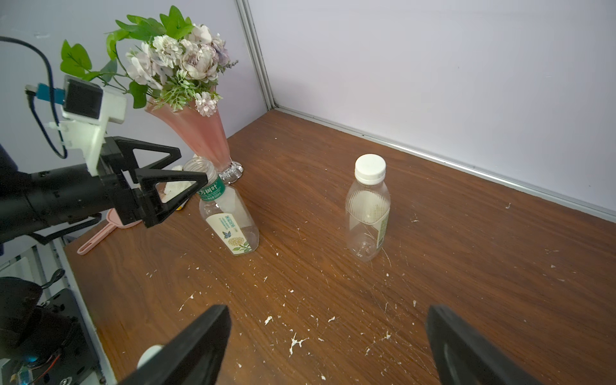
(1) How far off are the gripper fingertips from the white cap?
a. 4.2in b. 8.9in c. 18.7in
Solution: b
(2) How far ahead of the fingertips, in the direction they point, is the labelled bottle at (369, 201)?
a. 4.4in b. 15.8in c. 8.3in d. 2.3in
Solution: c
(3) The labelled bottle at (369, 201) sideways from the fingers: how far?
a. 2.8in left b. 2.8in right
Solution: b
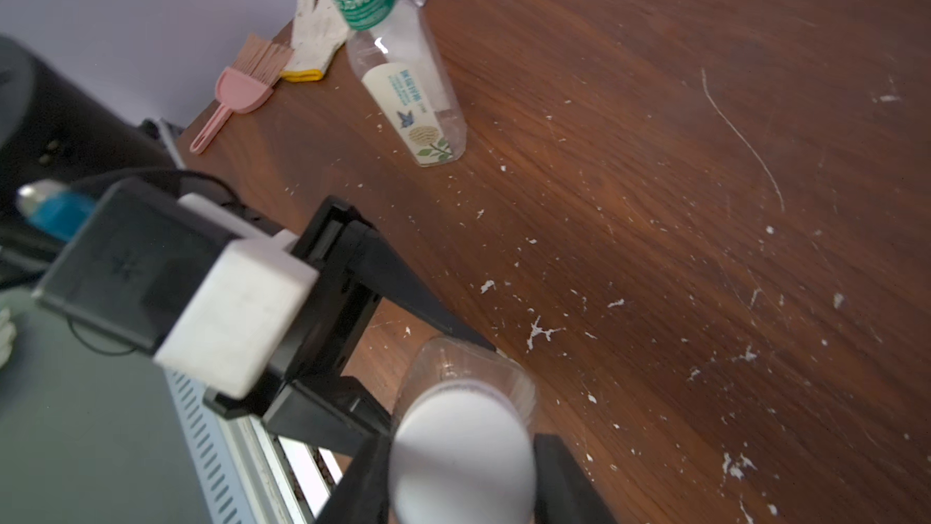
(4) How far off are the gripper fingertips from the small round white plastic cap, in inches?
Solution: 0.7in
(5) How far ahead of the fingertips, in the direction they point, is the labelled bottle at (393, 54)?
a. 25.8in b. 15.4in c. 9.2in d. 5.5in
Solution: c
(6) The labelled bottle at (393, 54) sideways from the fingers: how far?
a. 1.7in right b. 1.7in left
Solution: b
